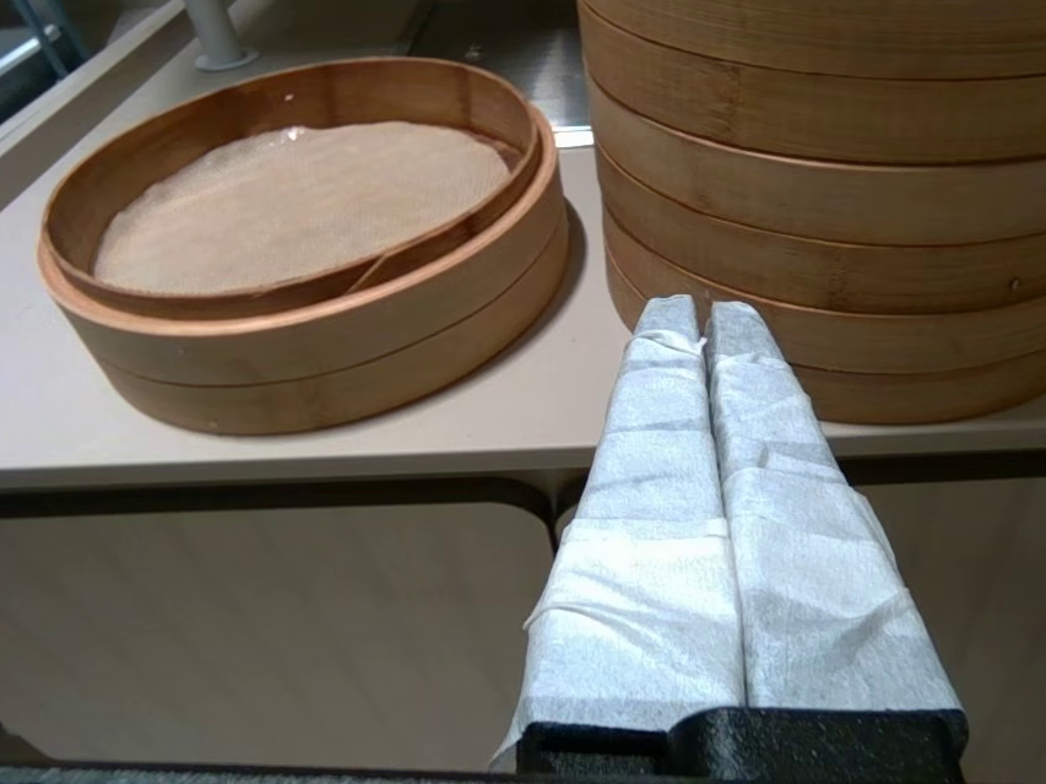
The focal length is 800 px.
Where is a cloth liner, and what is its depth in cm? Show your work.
Pixel: (304, 203)
Edge pixels: (95, 256), (494, 148)
Size in pixels = √((494 − 95)² + (256 − 148)²) = 413 px
Real size ≈ 22.9 cm
Depth = focal length × real size ÷ size in pixels = 800 × 22.9 ÷ 413 = 44.4 cm
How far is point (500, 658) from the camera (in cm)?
47.4
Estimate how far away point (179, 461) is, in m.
0.370
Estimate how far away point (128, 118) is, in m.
0.664
